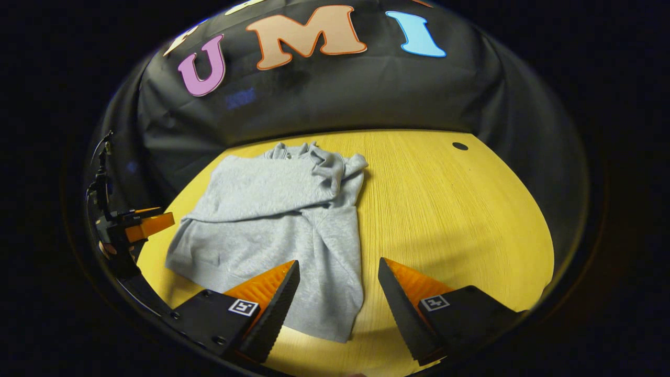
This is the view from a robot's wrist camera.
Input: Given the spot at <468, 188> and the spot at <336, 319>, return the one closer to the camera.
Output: The spot at <336, 319>
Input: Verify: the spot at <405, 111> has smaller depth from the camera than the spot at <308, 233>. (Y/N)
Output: N
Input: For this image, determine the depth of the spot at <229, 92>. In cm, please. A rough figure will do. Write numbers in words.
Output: Forty-three centimetres
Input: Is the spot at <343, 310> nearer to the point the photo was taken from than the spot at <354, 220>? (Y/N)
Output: Y
